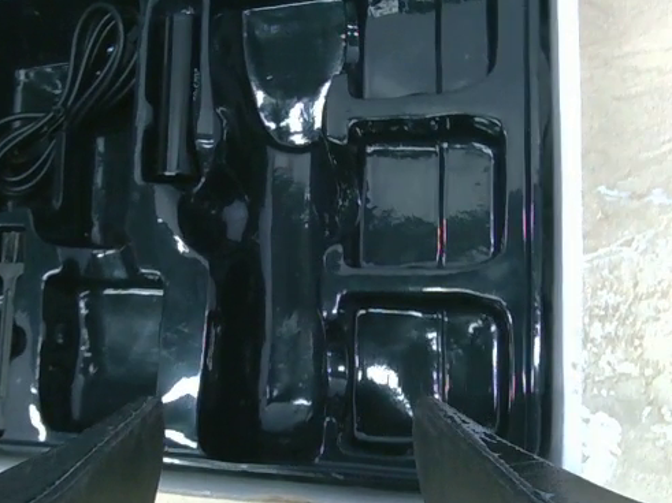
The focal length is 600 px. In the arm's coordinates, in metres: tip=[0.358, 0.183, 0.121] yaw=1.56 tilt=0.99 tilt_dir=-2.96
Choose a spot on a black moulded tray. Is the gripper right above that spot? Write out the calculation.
Black moulded tray: pixel (285, 227)
Where the gripper would land: (335, 413)
Offset right in the image ≈ -0.018 m
Offset up in the image ≈ 0.066 m
Image right, in the arm's axes = (cos(yaw), sin(yaw)) = (cos(1.56), sin(1.56)) = (0.011, 1.000)
Image up, in the arm's axes = (-sin(yaw), cos(yaw)) = (-1.000, 0.011)
Move = offset right * image right + offset up * image up = -0.018 * (0.011, 1.000) + 0.066 * (-1.000, 0.011) = (-0.066, -0.017) m
Goal = tip + move = (0.358, 0.183) + (-0.066, -0.017) = (0.292, 0.166) m
Distance to move = sqrt((-0.066)^2 + (-0.017)^2) = 0.068 m
Lined up (within 0.02 m)? 0.068 >= 0.02, so no
